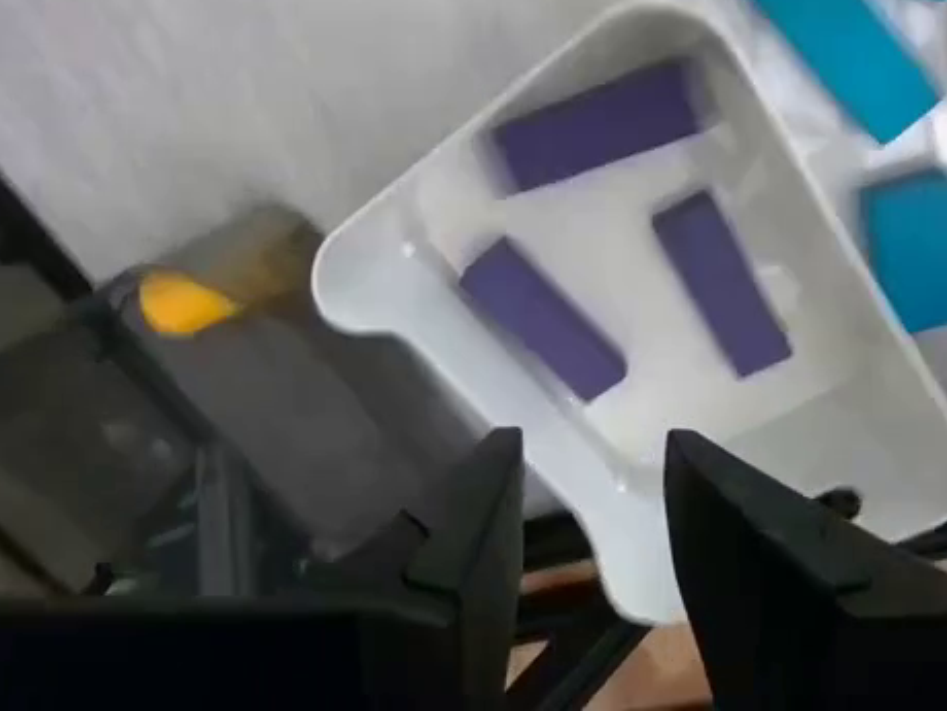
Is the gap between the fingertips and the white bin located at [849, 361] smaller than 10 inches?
Yes

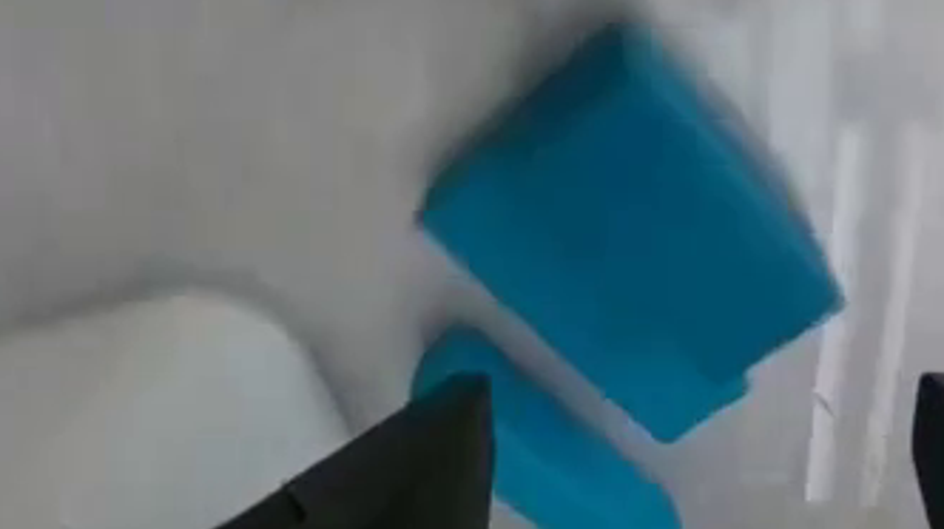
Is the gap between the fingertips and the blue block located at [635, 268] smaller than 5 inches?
Yes

